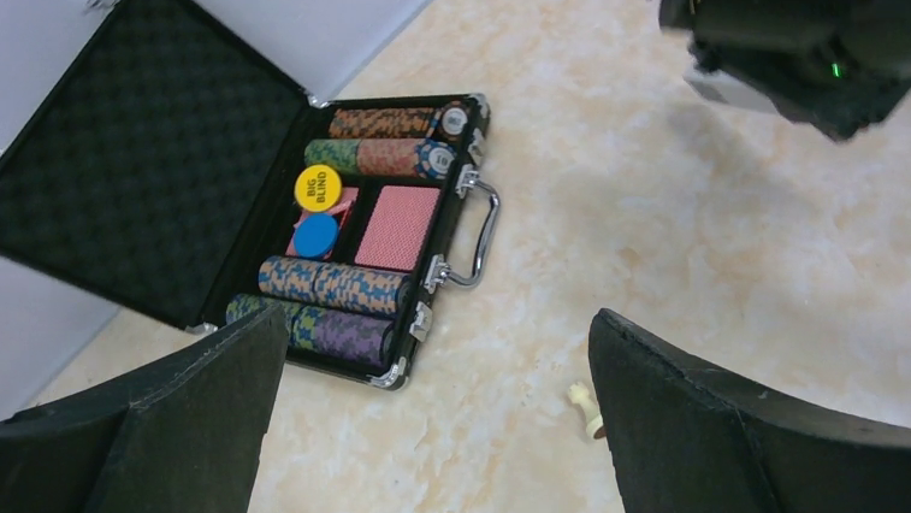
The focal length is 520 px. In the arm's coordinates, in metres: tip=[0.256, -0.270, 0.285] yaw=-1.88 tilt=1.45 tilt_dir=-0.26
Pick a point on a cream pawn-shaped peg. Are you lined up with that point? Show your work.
Cream pawn-shaped peg: pixel (581, 399)
Where the gripper would land if it went straight down: (580, 476)
Offset right in the picture: about 0.010 m
Offset up in the picture: about 0.050 m
Picture right, in the arm's axes = (cos(yaw), sin(yaw)) = (cos(-1.88), sin(-1.88)) = (-0.304, -0.953)
Picture up, in the arm's axes = (-sin(yaw), cos(yaw)) = (0.953, -0.304)
Move = offset right * picture right + offset up * picture up = 0.010 * (-0.304, -0.953) + 0.050 * (0.953, -0.304) = (0.045, -0.025) m
Goal = tip + move = (0.256, -0.270) + (0.045, -0.025) = (0.301, -0.295) m
Distance to move = sqrt(0.045^2 + (-0.025)^2) = 0.051 m
Lined up (within 0.02 m)? 0.051 >= 0.02, so no
